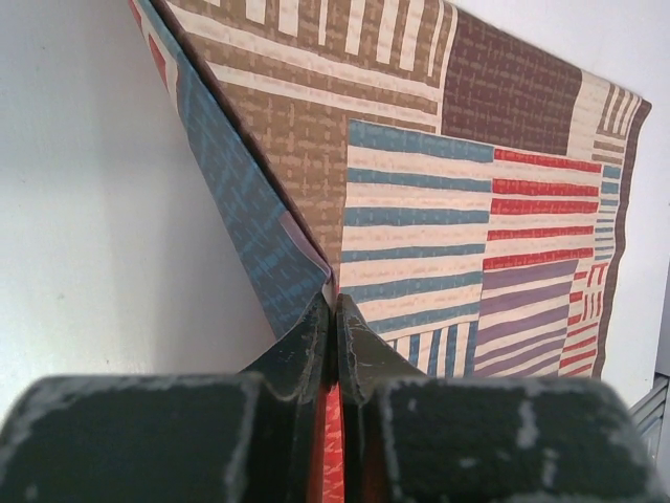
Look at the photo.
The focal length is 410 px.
(1) Camera-to-pixel (324, 131) range?
Solution: 9.3 inches
(2) Please determine how far apart pixel (65, 170) and pixel (600, 58) are.
Solution: 18.8 inches
(3) What's the range from the camera to pixel (600, 58)?
Solution: 16.1 inches
(4) Estimate depth: pixel (46, 244).
Solution: 6.7 inches
(5) Pixel (53, 351) vs pixel (528, 349): is the first one nearer the camera?
Solution: yes
(6) What depth does the camera see pixel (65, 170) at?
Solution: 6.6 inches
(7) What distance is there between pixel (46, 244) and pixel (528, 349)?
Solution: 16.2 inches
(8) Estimate depth: pixel (116, 444).
Solution: 1.2 inches
